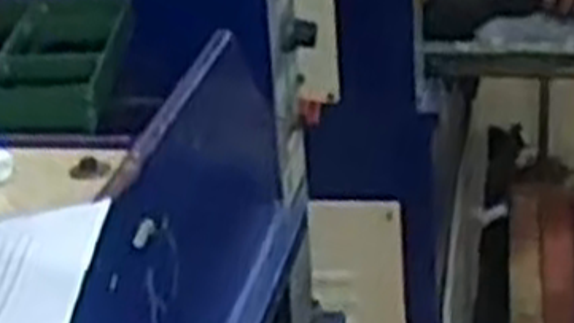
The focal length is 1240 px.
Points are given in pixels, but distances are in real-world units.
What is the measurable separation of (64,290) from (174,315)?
8.54 inches

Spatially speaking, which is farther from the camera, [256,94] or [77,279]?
[256,94]

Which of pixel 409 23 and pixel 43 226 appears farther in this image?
pixel 409 23

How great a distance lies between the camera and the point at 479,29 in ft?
6.045

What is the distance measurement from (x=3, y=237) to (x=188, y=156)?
0.273 meters

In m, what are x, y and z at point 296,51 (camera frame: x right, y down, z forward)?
(0.009, -0.099, 1.135)

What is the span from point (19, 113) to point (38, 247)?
0.239 metres

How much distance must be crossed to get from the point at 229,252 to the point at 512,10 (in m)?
1.027

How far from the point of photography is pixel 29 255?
605 millimetres

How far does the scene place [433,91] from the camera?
188.1 centimetres

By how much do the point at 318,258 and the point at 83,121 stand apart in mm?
1136

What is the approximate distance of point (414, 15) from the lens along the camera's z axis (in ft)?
5.926

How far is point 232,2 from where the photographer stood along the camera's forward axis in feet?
3.562

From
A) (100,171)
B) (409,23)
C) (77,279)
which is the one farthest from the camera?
(409,23)

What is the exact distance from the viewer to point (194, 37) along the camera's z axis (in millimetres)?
1097

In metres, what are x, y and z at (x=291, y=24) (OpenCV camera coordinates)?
(0.005, -0.120, 1.101)

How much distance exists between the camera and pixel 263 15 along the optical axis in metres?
1.096

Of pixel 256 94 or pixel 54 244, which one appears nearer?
pixel 54 244

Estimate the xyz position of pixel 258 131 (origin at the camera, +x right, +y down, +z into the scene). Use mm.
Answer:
(-24, -26, 1080)

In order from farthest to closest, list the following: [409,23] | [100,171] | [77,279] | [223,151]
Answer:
[409,23], [223,151], [100,171], [77,279]

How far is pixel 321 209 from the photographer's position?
1820 millimetres

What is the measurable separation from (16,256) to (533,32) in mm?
1369

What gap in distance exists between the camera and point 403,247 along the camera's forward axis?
1954mm
